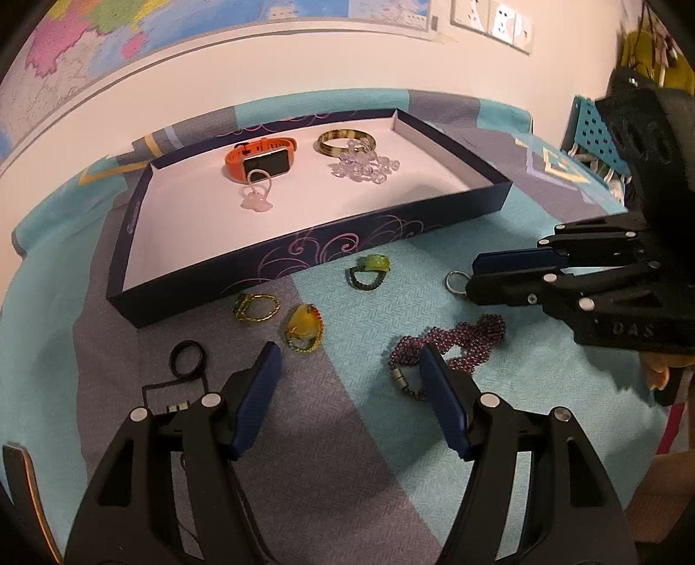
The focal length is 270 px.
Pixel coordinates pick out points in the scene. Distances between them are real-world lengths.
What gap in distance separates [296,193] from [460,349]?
6.43 inches

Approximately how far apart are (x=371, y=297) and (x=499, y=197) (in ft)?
0.471

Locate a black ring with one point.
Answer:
(188, 359)

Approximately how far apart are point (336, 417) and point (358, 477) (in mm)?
29

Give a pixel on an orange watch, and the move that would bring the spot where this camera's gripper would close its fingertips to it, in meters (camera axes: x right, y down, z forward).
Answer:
(261, 159), offset (-0.074, -0.136, 0.068)

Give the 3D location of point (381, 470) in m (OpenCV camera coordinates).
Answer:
(0.013, 0.080, 0.092)

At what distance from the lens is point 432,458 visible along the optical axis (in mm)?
94

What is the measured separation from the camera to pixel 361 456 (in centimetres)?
9.6

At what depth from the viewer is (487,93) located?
1.259ft

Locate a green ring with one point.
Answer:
(369, 272)

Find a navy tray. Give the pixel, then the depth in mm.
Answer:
(304, 257), 147 mm

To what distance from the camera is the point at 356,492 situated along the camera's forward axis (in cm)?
8.5

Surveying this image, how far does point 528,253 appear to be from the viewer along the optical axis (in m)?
0.128

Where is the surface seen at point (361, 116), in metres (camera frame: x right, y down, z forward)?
(0.014, -0.194, 0.274)

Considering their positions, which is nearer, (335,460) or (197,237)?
(335,460)

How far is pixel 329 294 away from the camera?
14.7cm

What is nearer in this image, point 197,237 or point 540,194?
point 197,237

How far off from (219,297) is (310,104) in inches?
11.25

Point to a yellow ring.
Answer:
(304,333)

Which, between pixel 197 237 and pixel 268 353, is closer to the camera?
pixel 268 353

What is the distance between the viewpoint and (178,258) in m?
0.156

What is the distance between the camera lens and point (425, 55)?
30.0cm

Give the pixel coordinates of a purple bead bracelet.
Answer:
(458, 340)
